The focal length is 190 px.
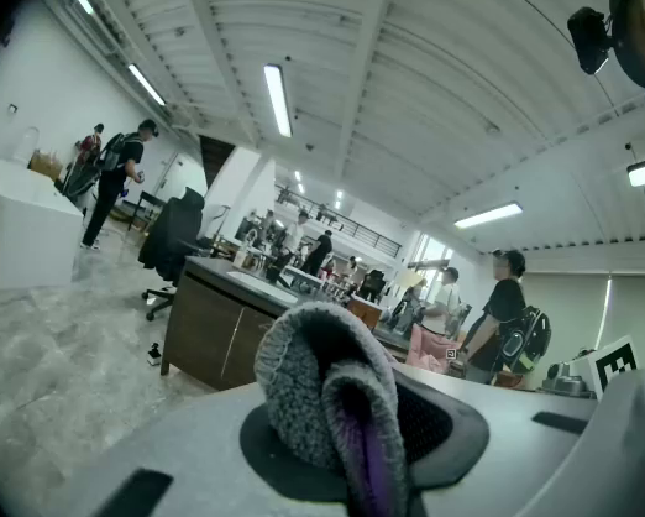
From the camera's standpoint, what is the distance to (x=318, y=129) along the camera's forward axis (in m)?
2.734

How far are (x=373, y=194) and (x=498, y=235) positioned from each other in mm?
2656

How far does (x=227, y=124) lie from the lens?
3.648 metres

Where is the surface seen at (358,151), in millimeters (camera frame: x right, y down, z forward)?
(543, -1752, 2808)

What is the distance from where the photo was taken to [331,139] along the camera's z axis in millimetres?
2839

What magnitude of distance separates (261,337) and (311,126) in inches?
122.21

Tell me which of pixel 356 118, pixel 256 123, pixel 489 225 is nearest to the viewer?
pixel 356 118

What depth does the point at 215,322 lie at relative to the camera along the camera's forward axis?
3.036 ft

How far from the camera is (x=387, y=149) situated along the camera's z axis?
2.435 m

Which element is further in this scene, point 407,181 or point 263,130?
point 263,130

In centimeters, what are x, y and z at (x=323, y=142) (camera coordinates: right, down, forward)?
(-4.0, -201.8, 303.8)

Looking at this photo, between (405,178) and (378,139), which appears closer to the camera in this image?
(378,139)

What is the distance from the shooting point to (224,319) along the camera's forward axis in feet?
3.041

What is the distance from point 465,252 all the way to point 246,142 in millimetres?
5592

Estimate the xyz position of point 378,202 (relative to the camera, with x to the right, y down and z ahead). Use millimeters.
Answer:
(1153, -1201, 3748)

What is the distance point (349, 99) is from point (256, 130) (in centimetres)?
246.9

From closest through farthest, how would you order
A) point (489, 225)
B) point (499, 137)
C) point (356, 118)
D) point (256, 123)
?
point (499, 137), point (356, 118), point (489, 225), point (256, 123)

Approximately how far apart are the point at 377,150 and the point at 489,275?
363.0 cm

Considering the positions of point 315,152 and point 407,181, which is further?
point 315,152

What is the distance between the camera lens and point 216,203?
161.13 inches

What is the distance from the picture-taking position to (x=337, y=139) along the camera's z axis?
2.761 m

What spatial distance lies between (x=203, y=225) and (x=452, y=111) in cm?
479.0

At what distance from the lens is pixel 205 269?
925 millimetres
